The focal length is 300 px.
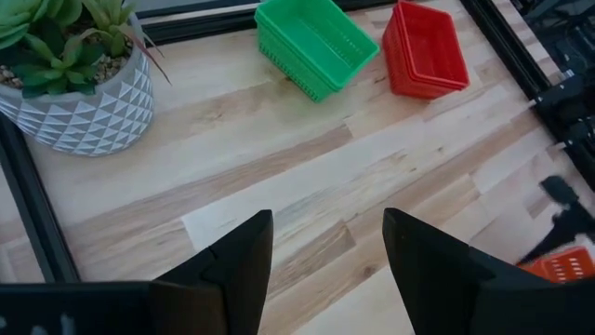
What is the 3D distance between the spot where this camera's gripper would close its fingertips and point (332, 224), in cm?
30.3

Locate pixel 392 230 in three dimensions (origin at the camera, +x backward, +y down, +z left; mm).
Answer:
(-96, 19, -30)

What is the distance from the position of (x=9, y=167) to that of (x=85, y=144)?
0.084 meters

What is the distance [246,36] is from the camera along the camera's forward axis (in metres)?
0.458

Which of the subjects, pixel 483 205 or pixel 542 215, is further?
pixel 542 215

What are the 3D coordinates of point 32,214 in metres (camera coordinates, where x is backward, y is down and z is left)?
(-0.295, 0.043, 0.266)

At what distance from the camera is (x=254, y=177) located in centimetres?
39.0

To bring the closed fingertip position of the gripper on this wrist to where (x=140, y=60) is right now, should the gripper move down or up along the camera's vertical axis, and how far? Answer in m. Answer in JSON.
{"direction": "up", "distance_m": 0.119}

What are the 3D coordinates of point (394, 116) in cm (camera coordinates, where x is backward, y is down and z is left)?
(-50.9, -9.1, -16.0)

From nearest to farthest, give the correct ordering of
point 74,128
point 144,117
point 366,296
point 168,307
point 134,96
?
point 168,307 < point 74,128 < point 134,96 < point 144,117 < point 366,296

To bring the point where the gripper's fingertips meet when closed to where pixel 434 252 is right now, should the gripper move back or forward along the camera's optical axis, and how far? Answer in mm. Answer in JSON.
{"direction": "back", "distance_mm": 38}

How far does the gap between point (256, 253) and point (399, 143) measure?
453 millimetres

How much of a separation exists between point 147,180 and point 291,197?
0.175 m

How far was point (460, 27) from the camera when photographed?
0.667 meters

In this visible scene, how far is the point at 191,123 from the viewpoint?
0.385m

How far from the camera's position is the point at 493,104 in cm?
61.6

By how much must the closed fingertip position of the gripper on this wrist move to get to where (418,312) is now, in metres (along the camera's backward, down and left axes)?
(0.029, 0.019, -0.022)

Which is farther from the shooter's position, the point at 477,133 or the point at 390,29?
the point at 477,133

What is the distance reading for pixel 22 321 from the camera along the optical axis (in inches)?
1.44

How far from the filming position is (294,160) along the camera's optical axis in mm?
417

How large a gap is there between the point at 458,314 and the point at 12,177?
400 millimetres

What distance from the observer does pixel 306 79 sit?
42.9cm

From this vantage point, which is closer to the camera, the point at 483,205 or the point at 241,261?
the point at 241,261

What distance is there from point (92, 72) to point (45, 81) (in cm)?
3.2

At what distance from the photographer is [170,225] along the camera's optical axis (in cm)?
33.9

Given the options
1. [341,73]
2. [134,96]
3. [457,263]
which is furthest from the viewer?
[341,73]

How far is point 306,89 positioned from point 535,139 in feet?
1.710
